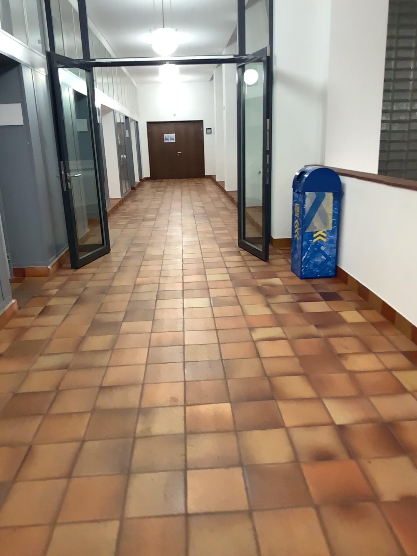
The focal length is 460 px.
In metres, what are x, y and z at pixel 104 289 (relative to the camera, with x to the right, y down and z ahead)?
(-1.00, 0.16, 4.47)

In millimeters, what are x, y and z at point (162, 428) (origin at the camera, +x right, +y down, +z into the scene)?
(-224, 780, 2303)

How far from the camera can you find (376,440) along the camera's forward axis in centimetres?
216

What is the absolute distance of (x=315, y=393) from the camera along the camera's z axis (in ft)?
8.45

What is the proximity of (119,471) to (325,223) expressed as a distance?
3.19m

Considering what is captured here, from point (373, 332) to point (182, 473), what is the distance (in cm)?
194

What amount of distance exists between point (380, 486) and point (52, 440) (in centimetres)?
150

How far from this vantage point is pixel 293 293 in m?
4.22

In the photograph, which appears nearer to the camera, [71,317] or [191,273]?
[71,317]

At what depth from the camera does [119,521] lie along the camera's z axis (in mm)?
1739

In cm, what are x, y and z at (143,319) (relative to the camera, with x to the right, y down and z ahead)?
(-52, 38, 370)

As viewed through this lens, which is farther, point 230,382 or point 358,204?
point 358,204

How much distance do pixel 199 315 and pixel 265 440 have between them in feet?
5.52

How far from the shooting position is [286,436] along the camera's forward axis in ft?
7.23

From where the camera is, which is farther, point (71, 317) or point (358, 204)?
point (358, 204)

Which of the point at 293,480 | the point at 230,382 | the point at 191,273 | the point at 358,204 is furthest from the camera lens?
the point at 191,273

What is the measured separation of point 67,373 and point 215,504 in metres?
1.43

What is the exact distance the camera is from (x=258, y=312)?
3.78 m

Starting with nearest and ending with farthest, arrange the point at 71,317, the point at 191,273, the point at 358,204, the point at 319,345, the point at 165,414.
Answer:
the point at 165,414 < the point at 319,345 < the point at 71,317 < the point at 358,204 < the point at 191,273

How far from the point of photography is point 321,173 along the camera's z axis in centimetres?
442

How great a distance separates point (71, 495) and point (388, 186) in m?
2.95

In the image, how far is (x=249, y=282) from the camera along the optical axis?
454 centimetres

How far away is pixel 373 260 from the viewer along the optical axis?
384cm
